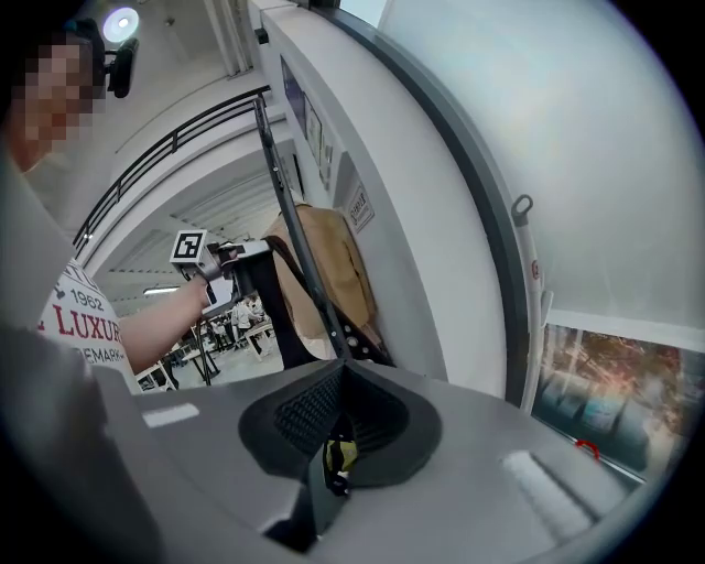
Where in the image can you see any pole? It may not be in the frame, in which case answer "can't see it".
(303, 248)
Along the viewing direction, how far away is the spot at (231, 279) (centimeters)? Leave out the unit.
29.3
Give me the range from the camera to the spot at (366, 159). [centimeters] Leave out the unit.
33.4
